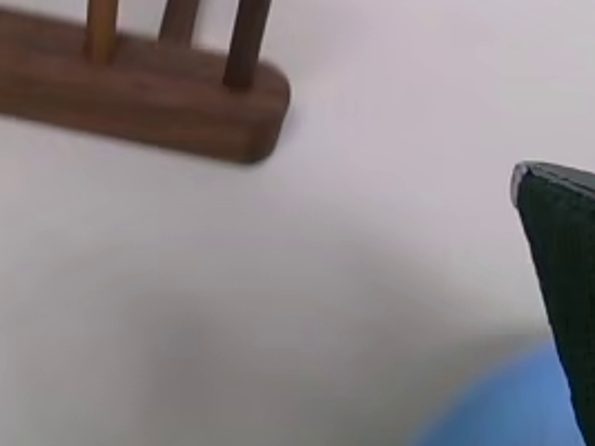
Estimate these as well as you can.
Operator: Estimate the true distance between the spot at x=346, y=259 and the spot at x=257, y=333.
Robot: 3.0 centimeters
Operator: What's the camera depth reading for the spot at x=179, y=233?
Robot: 20.5 centimeters
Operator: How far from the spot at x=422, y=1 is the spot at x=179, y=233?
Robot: 12.2 centimeters
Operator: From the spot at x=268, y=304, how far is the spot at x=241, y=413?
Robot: 2.7 centimeters
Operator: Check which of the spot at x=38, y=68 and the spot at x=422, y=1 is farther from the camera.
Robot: the spot at x=422, y=1
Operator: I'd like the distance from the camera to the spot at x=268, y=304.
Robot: 19.9 centimeters
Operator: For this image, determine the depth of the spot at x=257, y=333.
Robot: 19.4 centimeters
